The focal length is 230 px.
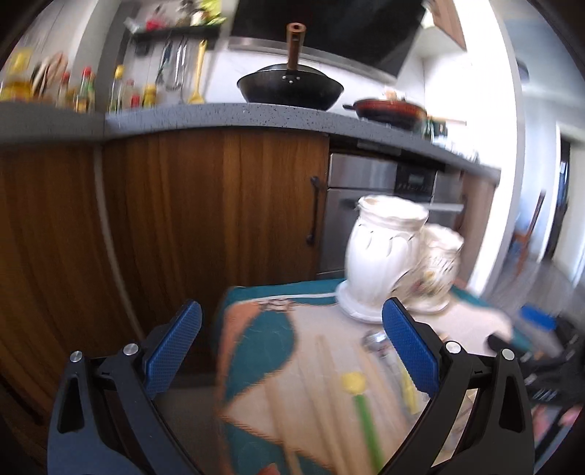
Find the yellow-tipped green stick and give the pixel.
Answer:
(360, 395)

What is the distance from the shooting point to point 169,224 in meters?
0.391

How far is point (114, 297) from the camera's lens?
353 millimetres

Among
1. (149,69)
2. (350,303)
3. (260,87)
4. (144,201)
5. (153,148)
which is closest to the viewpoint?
(350,303)

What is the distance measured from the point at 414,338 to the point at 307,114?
1.331 feet

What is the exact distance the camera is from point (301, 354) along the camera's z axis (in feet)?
0.724

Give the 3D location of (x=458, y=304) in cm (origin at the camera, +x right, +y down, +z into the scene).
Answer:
(28.8, 11.0, 29.3)

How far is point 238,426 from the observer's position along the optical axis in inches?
5.32

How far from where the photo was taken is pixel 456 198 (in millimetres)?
659

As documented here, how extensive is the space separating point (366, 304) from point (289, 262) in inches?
10.73

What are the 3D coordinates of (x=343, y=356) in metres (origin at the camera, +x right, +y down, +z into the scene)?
(0.060, 0.128, 0.220)

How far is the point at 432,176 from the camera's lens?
0.576 meters

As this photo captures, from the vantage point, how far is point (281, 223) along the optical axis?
469 mm

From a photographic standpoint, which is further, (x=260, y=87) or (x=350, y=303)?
(x=260, y=87)

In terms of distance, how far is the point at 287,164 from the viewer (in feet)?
1.403

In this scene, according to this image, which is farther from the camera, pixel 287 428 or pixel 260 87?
pixel 260 87

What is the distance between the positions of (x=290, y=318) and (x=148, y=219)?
322mm

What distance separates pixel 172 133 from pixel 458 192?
35.22 inches
